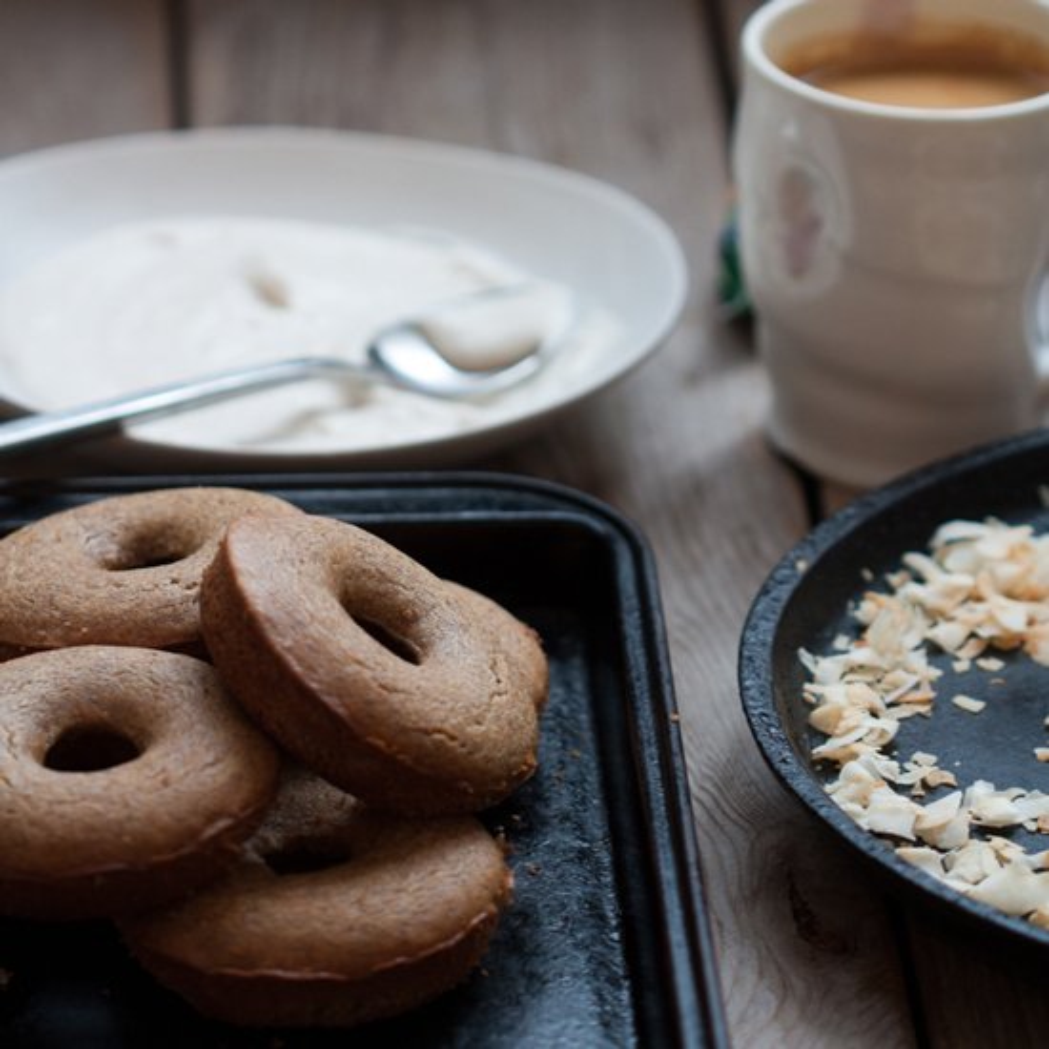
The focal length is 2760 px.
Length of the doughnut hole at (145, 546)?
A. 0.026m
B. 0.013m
A

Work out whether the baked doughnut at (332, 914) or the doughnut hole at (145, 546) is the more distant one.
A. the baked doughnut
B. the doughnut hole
B

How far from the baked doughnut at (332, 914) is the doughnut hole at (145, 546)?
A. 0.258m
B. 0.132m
B

